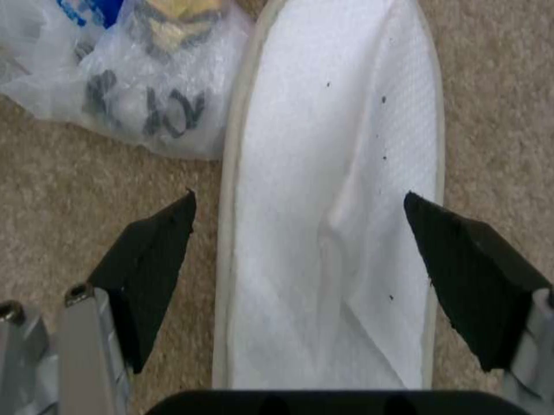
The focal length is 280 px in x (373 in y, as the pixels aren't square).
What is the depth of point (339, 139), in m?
0.122
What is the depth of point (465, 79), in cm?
16.6
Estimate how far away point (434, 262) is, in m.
0.104
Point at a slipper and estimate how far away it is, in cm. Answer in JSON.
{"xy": [335, 201], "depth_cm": 11.5}
